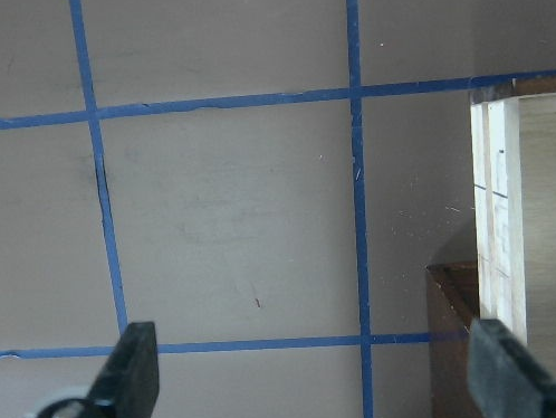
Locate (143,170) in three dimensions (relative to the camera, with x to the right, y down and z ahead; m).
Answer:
(-0.125, -0.036, 0.482)

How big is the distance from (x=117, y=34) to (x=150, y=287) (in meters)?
0.24

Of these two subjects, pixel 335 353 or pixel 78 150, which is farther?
pixel 335 353

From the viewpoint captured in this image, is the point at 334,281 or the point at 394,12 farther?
the point at 334,281

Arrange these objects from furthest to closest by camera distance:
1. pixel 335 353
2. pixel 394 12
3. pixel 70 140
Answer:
1. pixel 335 353
2. pixel 70 140
3. pixel 394 12

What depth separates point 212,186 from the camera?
482mm

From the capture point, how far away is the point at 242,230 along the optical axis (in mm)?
490

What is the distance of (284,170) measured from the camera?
0.47 m

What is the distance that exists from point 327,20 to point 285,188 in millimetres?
151

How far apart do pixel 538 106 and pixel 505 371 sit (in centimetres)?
27.0

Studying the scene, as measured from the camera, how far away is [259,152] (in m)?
0.47

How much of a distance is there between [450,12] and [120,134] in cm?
30.8

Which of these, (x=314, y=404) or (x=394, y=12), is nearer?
(x=394, y=12)

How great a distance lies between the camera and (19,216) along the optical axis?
49.9 cm

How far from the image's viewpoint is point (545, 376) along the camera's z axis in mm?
110

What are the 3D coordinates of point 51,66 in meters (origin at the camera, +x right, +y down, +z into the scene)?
(-0.203, -0.128, 0.465)

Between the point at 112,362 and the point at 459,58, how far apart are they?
1.350 ft

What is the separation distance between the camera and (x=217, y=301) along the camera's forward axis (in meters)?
0.51

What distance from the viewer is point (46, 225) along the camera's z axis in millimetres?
500

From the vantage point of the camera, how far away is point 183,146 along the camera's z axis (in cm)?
47.5

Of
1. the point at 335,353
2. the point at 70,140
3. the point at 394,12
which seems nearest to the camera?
the point at 394,12

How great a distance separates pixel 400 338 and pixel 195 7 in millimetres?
358

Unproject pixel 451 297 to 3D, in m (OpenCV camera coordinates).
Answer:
(0.137, 0.070, 0.414)
